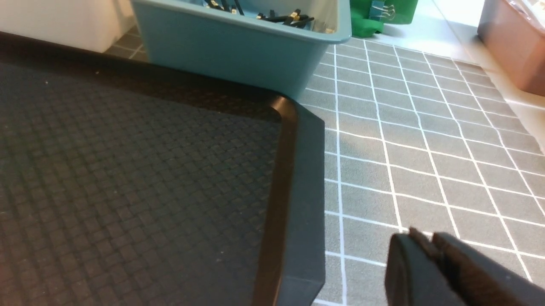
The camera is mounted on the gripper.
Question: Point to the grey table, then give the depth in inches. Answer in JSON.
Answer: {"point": [425, 149], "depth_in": 16.1}

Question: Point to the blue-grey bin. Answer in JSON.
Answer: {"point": [239, 51]}

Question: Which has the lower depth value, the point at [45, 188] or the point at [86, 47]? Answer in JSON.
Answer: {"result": "point at [45, 188]"}

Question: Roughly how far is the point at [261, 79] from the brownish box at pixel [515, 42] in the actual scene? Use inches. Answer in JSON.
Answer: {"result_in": 18.8}

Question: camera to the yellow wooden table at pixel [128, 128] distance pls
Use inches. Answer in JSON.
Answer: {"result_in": null}

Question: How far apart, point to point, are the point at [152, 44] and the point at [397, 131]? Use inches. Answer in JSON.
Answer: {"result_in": 10.9}

